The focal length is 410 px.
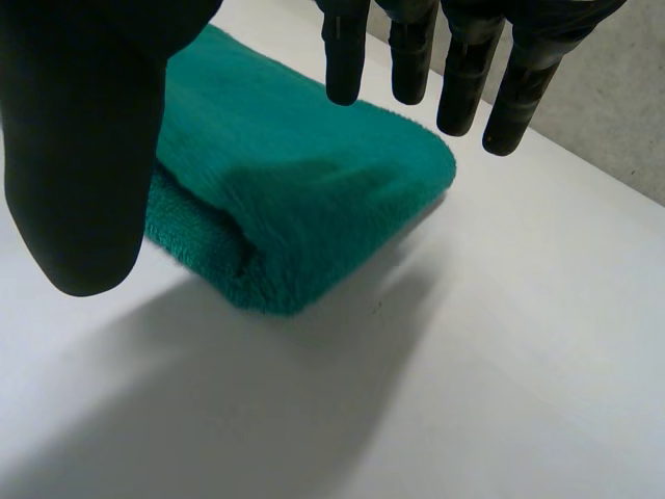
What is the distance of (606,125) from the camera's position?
574mm

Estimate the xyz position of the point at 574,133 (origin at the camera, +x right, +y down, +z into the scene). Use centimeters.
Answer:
(36.1, -16.6, 59.8)

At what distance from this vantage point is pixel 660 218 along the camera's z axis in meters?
0.50

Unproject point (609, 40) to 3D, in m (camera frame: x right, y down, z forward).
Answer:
(0.373, -0.274, 0.538)

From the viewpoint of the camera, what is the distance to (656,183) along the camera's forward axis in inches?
22.39

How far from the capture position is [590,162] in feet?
1.96

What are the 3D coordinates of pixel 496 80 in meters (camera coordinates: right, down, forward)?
(0.256, -0.254, 0.624)

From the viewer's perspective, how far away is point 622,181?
58.7 cm

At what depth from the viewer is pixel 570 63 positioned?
569 mm

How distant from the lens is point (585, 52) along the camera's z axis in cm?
55.5

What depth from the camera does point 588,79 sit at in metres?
0.56

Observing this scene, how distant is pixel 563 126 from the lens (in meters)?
0.60
